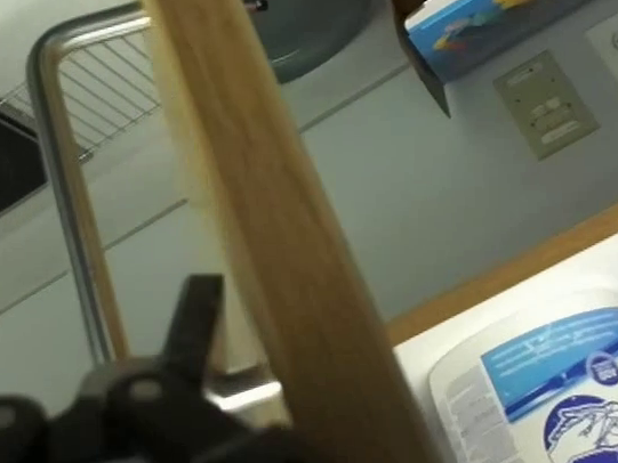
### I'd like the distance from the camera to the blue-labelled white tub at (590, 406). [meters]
The camera is separated from the blue-labelled white tub at (590, 406) by 0.541 meters.

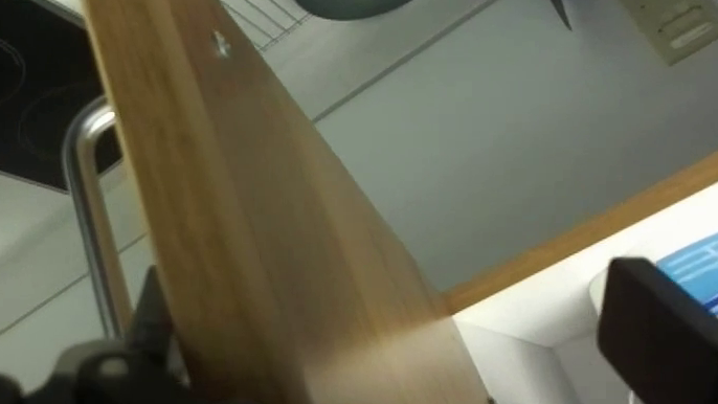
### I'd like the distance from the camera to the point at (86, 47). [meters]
The camera is separated from the point at (86, 47) by 0.907 meters.

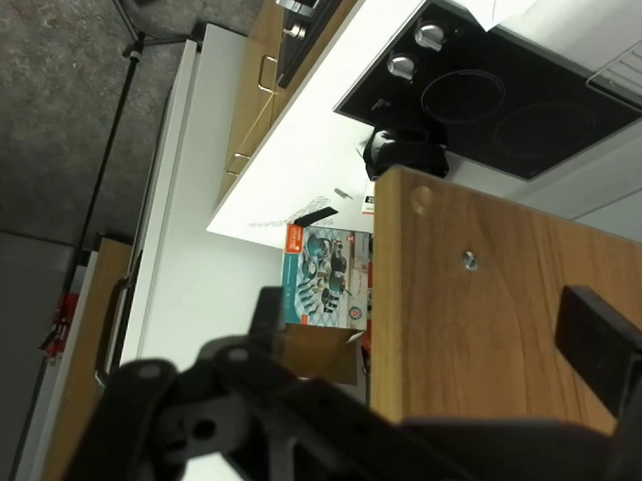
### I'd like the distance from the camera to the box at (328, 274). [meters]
The camera is separated from the box at (328, 274) by 1.357 meters.

